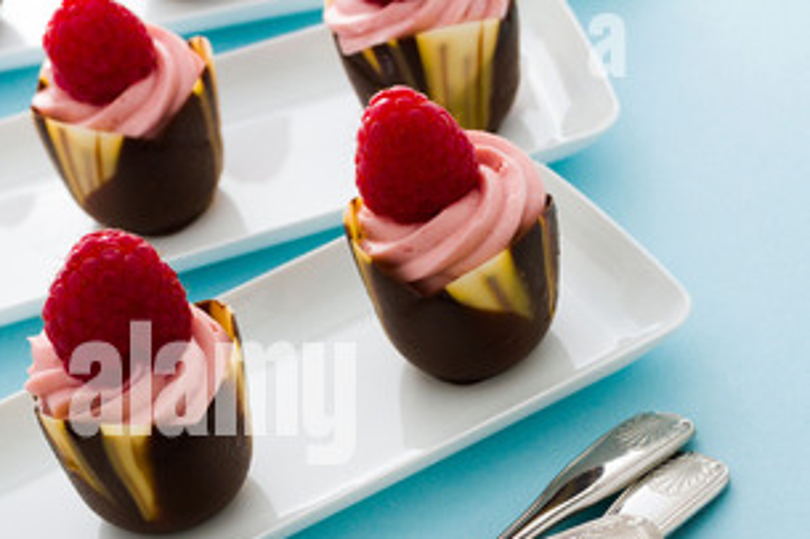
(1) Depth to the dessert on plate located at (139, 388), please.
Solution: Approx. 0.443 metres.
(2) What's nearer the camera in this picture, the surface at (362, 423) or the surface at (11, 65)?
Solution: The surface at (362, 423).
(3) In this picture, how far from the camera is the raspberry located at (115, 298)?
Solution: Approx. 0.438 metres.
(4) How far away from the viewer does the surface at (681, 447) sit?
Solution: Approx. 0.454 metres.
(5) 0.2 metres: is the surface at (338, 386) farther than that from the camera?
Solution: Yes.
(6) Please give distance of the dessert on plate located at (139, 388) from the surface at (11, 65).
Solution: Approx. 0.199 metres.
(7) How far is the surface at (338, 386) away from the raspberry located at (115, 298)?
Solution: Approx. 0.068 metres.
